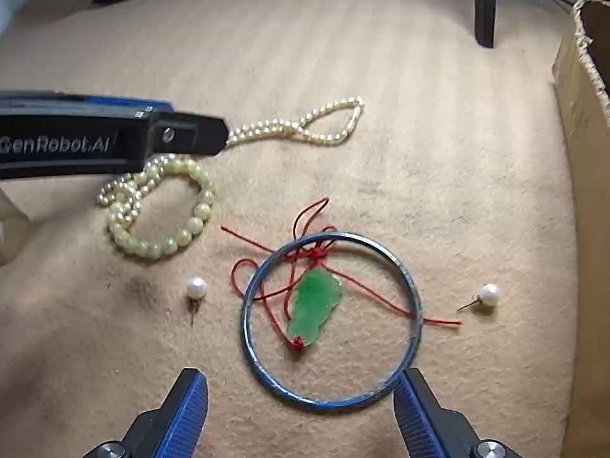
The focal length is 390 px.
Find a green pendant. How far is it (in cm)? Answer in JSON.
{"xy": [320, 290], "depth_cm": 15.1}
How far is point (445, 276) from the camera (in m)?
0.15
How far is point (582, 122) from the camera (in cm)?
12.7
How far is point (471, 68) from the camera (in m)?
0.20
